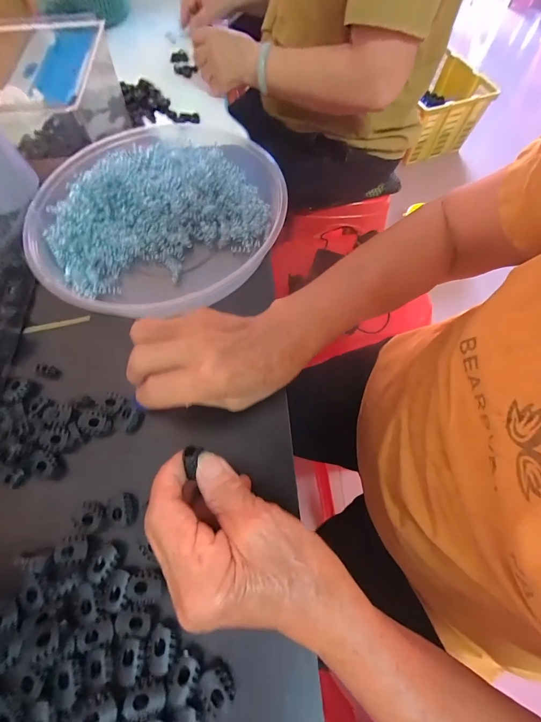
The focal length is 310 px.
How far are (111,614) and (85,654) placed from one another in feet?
0.07

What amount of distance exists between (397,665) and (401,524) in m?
0.12

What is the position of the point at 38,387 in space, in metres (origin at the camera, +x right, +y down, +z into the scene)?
(-0.195, 0.022, 0.261)

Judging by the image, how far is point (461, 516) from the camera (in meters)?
0.23

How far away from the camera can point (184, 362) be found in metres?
0.20

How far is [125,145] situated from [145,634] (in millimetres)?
432

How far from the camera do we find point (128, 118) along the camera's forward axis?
0.53m

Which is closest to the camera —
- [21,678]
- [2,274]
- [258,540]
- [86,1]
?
[258,540]

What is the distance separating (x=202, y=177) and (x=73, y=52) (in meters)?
0.66

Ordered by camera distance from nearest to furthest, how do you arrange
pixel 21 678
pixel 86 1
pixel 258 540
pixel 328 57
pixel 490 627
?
pixel 258 540 → pixel 21 678 → pixel 490 627 → pixel 328 57 → pixel 86 1

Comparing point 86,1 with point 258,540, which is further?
point 86,1

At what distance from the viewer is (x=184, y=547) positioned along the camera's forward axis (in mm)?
144

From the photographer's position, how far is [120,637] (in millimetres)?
184

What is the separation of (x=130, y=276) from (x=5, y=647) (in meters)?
0.28

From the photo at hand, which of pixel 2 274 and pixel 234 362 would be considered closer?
pixel 234 362

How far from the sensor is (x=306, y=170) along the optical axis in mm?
673

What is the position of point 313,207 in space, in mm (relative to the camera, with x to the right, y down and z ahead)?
(105, -378, 765)

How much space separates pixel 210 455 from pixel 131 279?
0.20 m

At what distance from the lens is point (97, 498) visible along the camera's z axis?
26.5 cm

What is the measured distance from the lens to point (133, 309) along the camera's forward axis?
24.4cm

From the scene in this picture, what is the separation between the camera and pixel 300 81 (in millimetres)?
484

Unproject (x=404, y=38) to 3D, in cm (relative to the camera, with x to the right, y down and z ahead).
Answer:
(17.4, -41.6, 40.2)

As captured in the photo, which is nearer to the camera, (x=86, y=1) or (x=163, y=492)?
(x=163, y=492)
